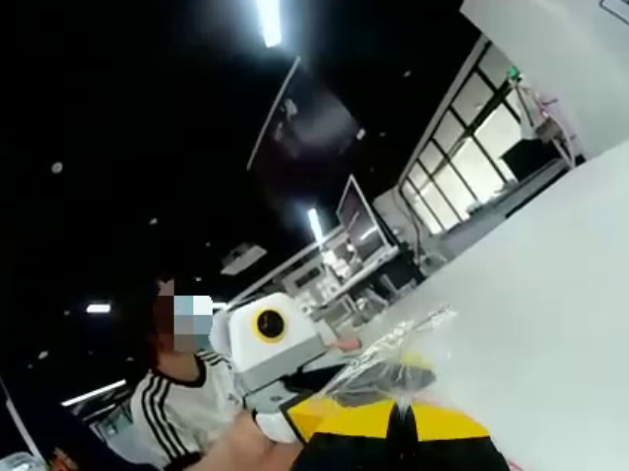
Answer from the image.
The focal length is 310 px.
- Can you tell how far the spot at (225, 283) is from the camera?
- 5579 mm
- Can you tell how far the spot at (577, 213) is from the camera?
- 355 mm
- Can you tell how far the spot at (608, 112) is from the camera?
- 1431 mm
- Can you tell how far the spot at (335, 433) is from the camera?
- 80 mm
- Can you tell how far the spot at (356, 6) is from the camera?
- 2163 mm
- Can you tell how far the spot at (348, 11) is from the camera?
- 2193 mm
